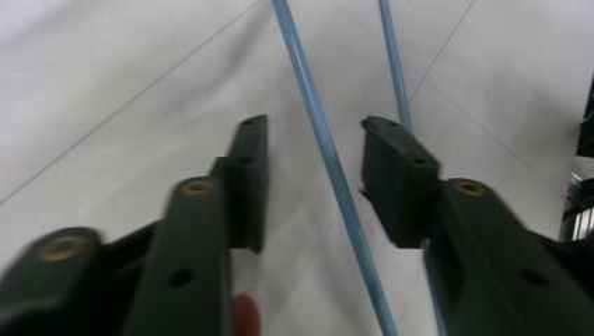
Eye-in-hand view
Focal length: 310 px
The spot at (105, 81) has a depth from the camera of 11.7 centimeters.
As the crow flies, the spot at (408, 156) to the spot at (467, 55) is 14.8 centimeters.
The distance separating the spot at (105, 81) and the spot at (166, 38) is roughly 3.2 centimeters.
Between the spot at (513, 202) and the spot at (166, 38), the more distant from the lens is the spot at (513, 202).
The distance between the lens and the spot at (467, 55) is 18.9 centimeters.
As the crow flies, the spot at (345, 86) to the spot at (513, 202) is 10.9 centimeters.
The scene depth at the spot at (408, 156) is 8.2 centimeters.
